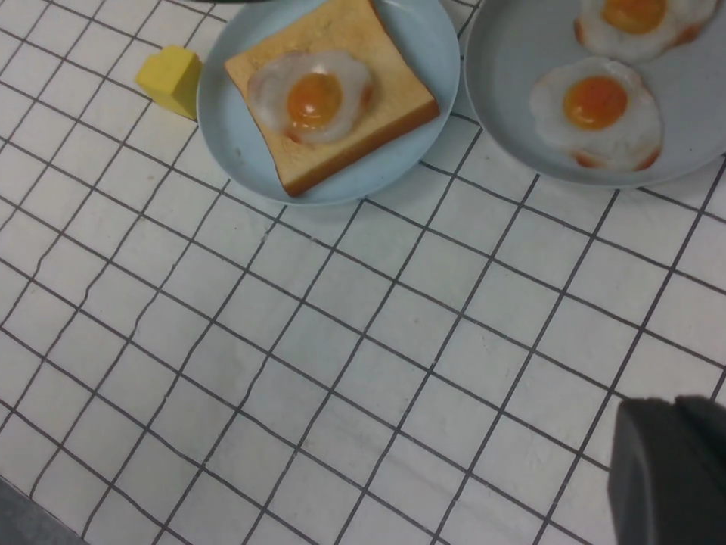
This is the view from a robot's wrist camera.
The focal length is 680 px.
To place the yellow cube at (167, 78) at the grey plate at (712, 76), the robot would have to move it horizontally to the right in the image.
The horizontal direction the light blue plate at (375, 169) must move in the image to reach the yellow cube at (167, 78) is left.
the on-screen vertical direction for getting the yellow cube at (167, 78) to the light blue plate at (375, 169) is down
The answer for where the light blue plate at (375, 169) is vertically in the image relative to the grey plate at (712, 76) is down.
